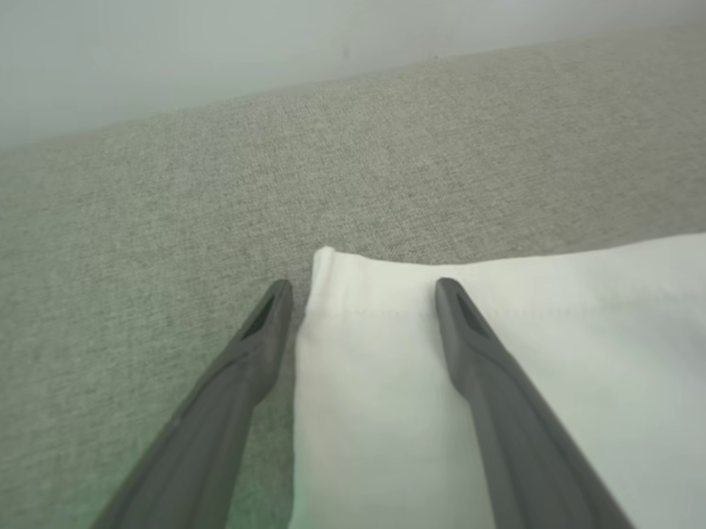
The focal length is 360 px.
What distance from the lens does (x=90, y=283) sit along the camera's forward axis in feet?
0.369

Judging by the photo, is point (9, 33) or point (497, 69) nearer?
point (497, 69)

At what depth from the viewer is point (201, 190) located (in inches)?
5.31

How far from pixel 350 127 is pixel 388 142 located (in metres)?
0.019

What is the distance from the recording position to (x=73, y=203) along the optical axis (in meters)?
0.133

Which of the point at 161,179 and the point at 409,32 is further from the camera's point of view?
the point at 409,32

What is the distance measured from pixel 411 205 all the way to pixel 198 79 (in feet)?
0.844

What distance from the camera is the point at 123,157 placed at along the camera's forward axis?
146 millimetres

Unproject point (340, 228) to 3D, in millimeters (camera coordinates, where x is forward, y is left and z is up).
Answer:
(123, 4, 12)

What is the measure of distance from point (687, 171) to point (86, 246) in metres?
0.227

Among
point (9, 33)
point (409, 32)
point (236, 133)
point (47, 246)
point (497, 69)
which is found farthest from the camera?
point (409, 32)

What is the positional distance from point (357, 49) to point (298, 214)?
267 mm

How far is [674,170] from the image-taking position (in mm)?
137

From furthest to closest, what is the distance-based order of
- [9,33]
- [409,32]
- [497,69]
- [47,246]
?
[409,32] → [9,33] → [497,69] → [47,246]

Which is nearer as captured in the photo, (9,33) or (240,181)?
(240,181)

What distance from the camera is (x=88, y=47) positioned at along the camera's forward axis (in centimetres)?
25.3

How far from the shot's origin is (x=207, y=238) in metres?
0.122

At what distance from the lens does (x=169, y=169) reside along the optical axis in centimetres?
14.2

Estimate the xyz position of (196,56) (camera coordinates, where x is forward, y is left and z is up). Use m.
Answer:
(0.282, 0.121, 0.162)

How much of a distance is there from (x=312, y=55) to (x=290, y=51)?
20 mm

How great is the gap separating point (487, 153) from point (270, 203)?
8.7cm

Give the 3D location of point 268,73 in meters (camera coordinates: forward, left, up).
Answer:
(0.321, 0.075, 0.168)

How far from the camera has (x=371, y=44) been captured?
326mm
